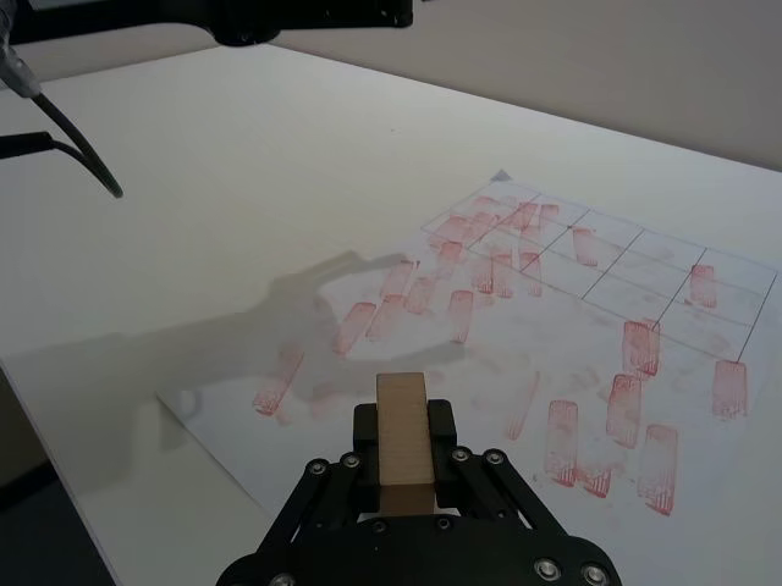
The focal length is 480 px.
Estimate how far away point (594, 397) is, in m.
0.218
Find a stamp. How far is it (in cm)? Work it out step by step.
Position in the image: (403, 444)
Edge pixels: (377, 444), (430, 442)
Apparent span = sqrt((430 - 377)^2 + (444 - 442)^2) = 53 px
Real span: about 1.7 cm
Distance = focal length * real span / apparent span = 480 * 1.7 / 53 = 15.4 cm
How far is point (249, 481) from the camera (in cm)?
18.8
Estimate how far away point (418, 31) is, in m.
0.552
